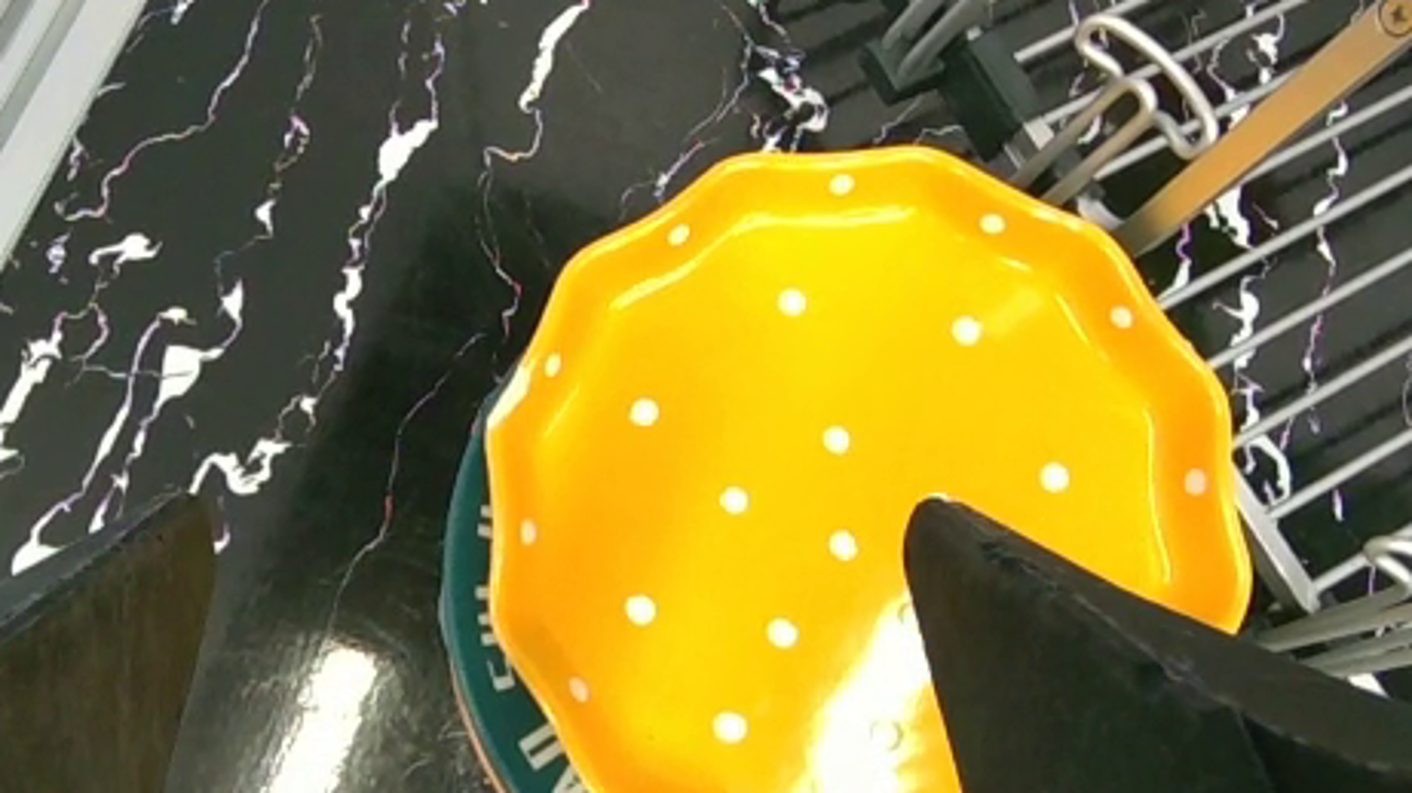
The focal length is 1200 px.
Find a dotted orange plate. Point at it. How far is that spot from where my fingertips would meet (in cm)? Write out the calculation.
Where the fingertips would meet: pixel (568, 537), depth ≈ 14.9 cm
Dotted orange plate: pixel (828, 341), depth ≈ 32.7 cm
Ahead = object depth - fingertip depth = 32.7 - 14.9 = 17.8 cm
Right of the fingertips ≈ 6.9 cm
Down from the fingertips ≈ -3.0 cm
Total distance = sqrt(ahead^2 + right^2 + down^2) = sqrt(17.8^2 + 6.9^2 + (-3.0)^2) = 19.3 cm
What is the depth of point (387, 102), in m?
0.432
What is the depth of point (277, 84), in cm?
43.3
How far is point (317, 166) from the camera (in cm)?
42.5
